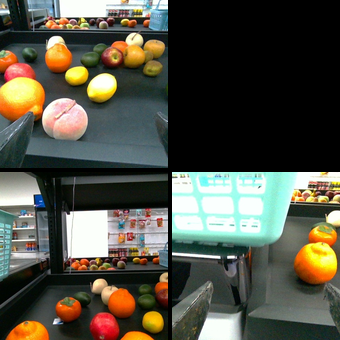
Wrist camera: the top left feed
the smaller lemon at (x=76, y=75) ahead of fingertips along the gripper's pointing direction (inches): 12.1
fingertip plane to the peach at (x=64, y=119) (inches): 3.9
fingertips to the larger lemon at (x=102, y=87) along approach axis (inches): 8.8
the peach at (x=64, y=119) vertical offset from gripper line, gripper frame (inches): down: 3.8
left/right shift for the smaller lemon at (x=76, y=75) (inches): left: 0.9
